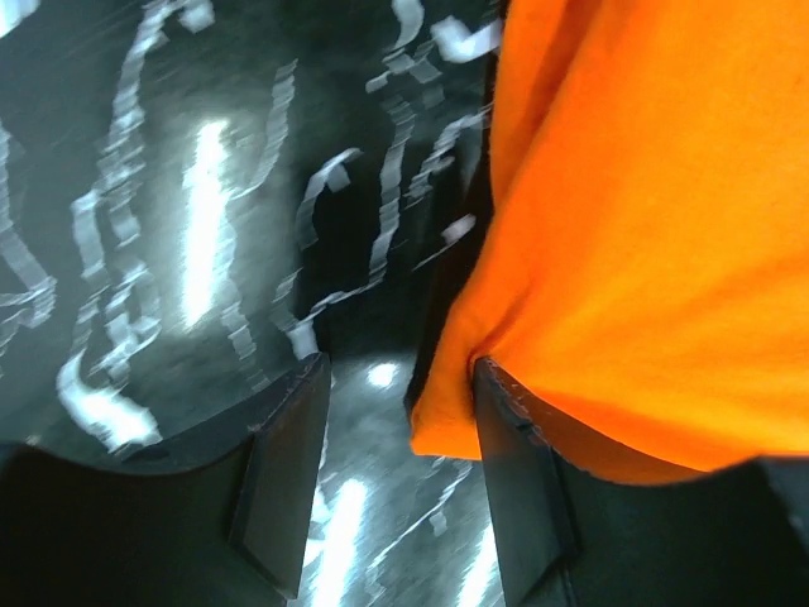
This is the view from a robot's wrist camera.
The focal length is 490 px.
whats the distance gripper tips -> the orange cloth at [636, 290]
Looks like 7.7 centimetres.
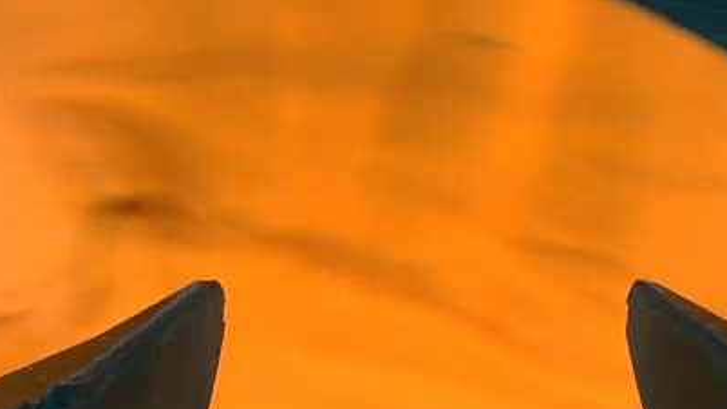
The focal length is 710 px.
whats the distance gripper tips -> the orange cloth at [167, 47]
Looks like 11.2 centimetres.
